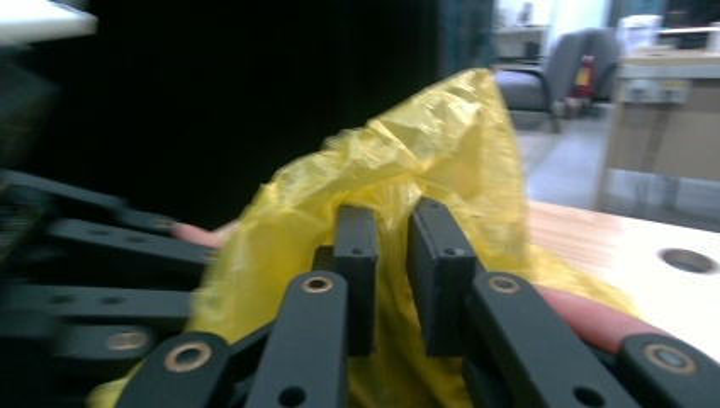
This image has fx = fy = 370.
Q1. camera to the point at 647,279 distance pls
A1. About 379mm

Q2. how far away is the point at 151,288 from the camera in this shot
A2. About 104mm

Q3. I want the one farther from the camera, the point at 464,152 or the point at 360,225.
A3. The point at 464,152

